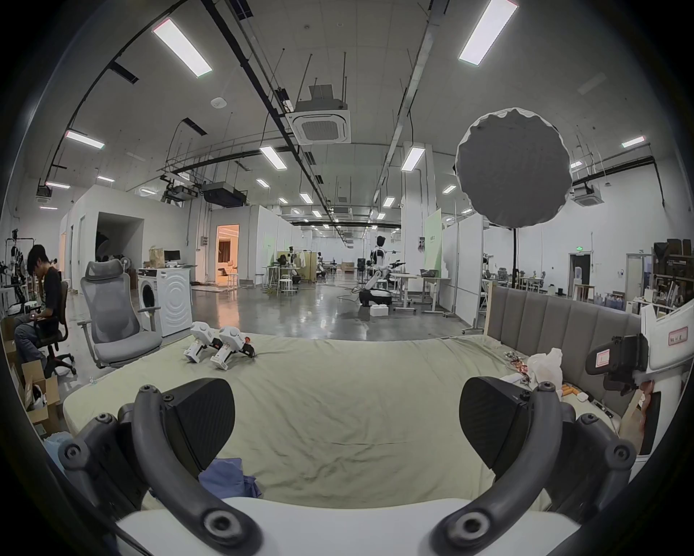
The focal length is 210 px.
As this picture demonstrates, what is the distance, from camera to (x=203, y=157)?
5.54 m

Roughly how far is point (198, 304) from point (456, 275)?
5435mm

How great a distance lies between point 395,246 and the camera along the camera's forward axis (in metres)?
7.33

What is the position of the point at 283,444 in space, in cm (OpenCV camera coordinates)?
(-16.5, 43.2, 40.1)

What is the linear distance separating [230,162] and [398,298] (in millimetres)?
7201

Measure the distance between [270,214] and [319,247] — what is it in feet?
7.55

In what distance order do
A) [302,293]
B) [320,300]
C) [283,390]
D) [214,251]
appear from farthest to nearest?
[214,251] > [302,293] > [320,300] > [283,390]

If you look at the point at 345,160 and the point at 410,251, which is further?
the point at 345,160

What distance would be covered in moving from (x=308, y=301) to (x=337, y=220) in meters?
4.10

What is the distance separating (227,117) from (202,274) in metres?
5.41

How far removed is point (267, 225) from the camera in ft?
23.27

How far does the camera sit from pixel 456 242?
3473 millimetres

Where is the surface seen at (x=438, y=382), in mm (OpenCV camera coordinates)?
(372, 425, 712)

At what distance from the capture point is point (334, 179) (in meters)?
7.88

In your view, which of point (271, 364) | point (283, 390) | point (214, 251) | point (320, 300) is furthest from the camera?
point (214, 251)

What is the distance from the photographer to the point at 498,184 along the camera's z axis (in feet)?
3.29

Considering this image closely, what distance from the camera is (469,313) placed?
2826 millimetres

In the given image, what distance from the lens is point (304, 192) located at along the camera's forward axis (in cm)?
718.5

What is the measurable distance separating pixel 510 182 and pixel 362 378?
4.688ft

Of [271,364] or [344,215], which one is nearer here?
[271,364]

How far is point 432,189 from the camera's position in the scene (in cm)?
590.0

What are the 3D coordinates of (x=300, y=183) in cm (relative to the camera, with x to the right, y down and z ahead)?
(-181.8, -365.2, 720.8)
